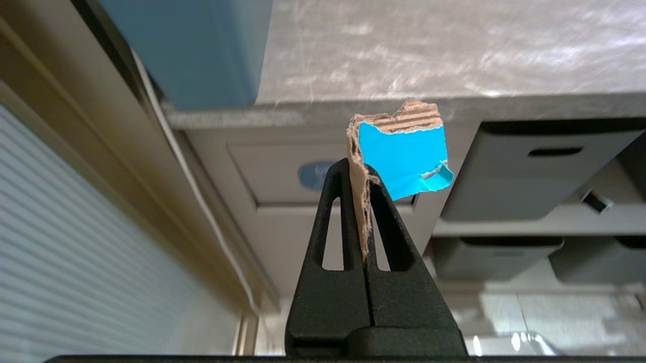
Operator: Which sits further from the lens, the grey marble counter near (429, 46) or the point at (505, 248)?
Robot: The point at (505, 248) is farther.
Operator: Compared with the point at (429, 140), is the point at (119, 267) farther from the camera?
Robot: yep
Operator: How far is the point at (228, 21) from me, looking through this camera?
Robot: Estimated at 28.2 cm.
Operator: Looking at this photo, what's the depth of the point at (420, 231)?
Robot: It's roughly 68.7 cm from the lens.
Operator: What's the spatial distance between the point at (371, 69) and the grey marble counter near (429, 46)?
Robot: About 8.6 cm, straight-line.
